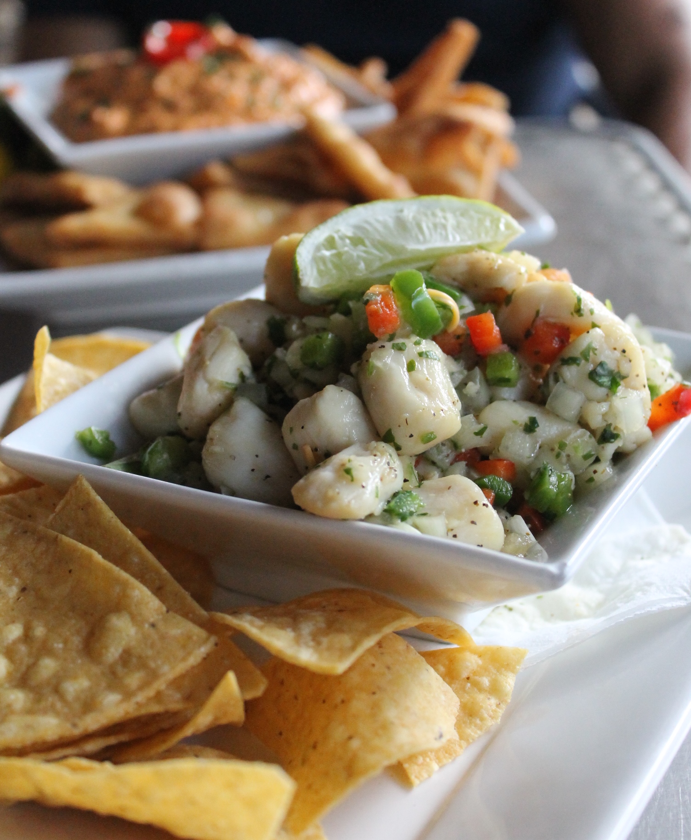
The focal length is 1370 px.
The lime wedge width?
Approx. 19 millimetres.

The diced green bell pepper at (416, 303) width?
Approx. 8 millimetres.

The scallop piece at (409, 394) width?
Approx. 22 millimetres.

How long is the diced green bell pepper at (416, 303), as best you can tell?
Approx. 18 millimetres.

What's the real length of the lime wedge, longest dimension?
Approx. 59 millimetres.

